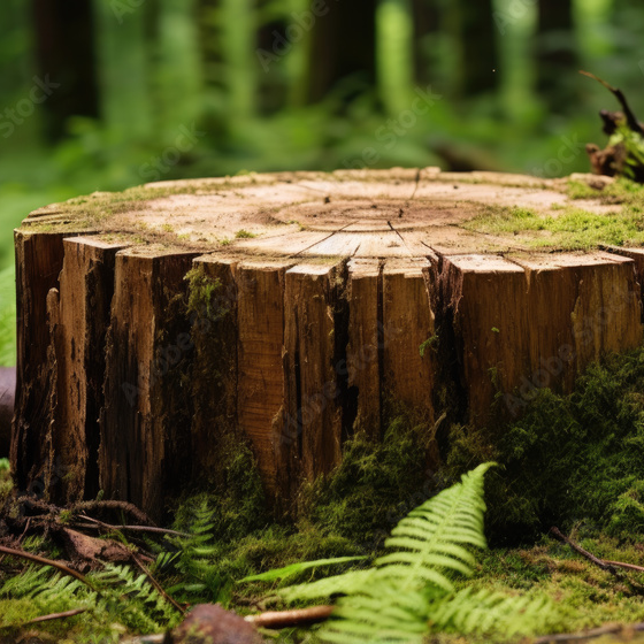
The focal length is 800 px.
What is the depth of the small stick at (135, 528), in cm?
245.1
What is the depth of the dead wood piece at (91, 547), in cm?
238.5
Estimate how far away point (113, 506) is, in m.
2.504
